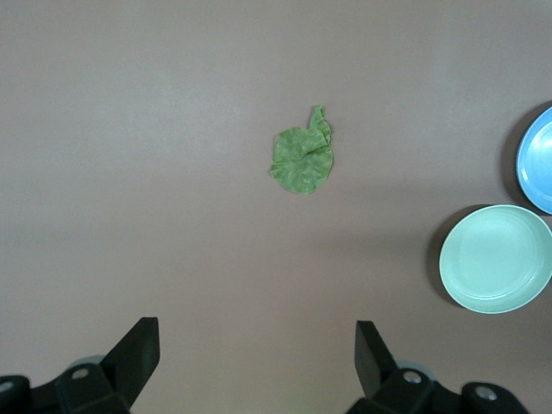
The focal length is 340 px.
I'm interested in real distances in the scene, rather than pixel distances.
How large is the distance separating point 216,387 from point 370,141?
22.08 inches

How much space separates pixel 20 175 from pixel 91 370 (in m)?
0.65

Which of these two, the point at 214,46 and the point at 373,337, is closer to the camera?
the point at 373,337

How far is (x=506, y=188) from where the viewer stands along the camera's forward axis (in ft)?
1.91

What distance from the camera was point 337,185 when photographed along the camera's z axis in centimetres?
58.9

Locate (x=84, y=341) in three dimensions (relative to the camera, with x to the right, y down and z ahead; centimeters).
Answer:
(-38.5, 25.9, 65.8)

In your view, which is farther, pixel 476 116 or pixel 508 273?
pixel 508 273

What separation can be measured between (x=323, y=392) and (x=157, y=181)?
0.52 metres

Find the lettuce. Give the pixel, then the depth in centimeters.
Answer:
(303, 159), 57.8 centimeters

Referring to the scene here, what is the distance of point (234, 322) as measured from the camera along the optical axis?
64.0cm

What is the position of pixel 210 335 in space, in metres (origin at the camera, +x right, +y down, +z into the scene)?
(-0.133, 0.243, 0.647)

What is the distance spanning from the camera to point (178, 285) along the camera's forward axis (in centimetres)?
63.1

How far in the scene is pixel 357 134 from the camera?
0.57m

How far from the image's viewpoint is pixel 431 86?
0.56 metres

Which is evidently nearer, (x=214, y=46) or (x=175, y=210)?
(x=214, y=46)

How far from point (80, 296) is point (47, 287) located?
6.7cm

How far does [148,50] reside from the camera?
55.8 cm

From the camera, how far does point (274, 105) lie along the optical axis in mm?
568
